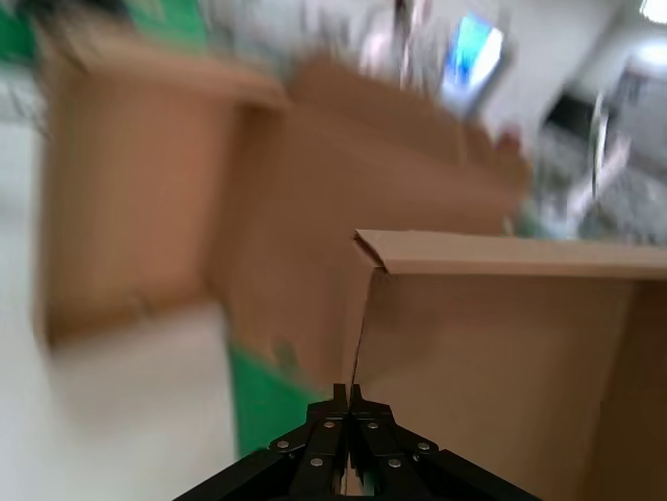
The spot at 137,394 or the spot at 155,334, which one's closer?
Measured from the camera, the closer of the spot at 155,334 and the spot at 137,394 is the spot at 137,394.
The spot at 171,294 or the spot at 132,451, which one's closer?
Measured from the camera, the closer of the spot at 132,451 and the spot at 171,294 is the spot at 132,451.
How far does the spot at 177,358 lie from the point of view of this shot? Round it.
Looking through the camera, the spot at 177,358 is about 37 centimetres away.
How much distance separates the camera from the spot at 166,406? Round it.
From the viewpoint of this photo, the spot at 166,406 is 33 centimetres away.
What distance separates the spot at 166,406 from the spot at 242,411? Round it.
The spot at 166,406 and the spot at 242,411 are 6 centimetres apart.
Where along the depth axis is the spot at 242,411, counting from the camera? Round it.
The camera is separated from the spot at 242,411 by 35 centimetres.
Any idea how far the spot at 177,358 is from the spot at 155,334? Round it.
Measured point to point, the spot at 177,358 and the spot at 155,334 are 3 centimetres apart.
